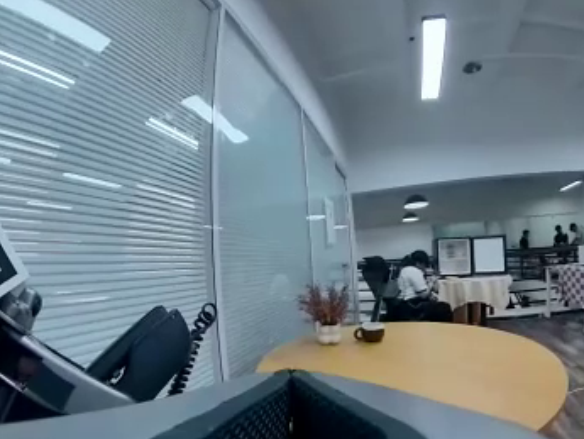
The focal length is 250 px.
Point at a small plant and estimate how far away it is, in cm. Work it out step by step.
Pixel: (322, 304)
Opposite edges: (298, 303), (347, 305)
Size in pixels = sqrt((347 - 298)^2 + (305 - 303)^2) = 49 px
True size ≈ 20.6 cm
Distance from the camera = focal length * true size / size in pixels = 250 * 20.6 / 49 = 105.1 cm
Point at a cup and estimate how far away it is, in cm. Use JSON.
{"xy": [371, 331], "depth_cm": 98.5}
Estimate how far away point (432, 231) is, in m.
5.206
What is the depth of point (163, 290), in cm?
71.2
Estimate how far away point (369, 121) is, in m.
3.786
